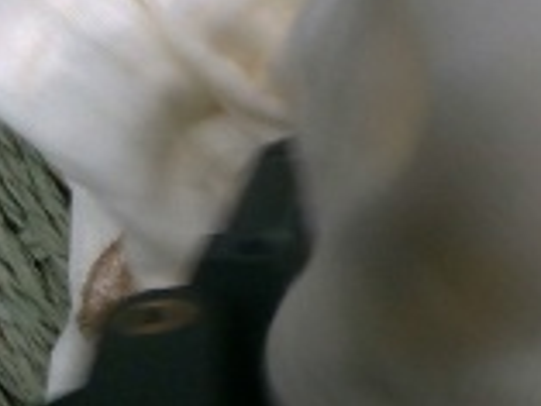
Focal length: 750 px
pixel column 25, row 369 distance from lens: 13.4 cm
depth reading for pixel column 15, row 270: 13.4 cm
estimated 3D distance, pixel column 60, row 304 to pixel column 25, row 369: 1.5 cm
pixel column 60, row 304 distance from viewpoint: 12.8 cm
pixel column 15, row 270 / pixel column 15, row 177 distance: 1.5 cm
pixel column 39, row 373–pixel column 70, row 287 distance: 2.2 cm
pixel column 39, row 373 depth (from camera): 13.4 cm
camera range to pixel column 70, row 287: 12.0 cm
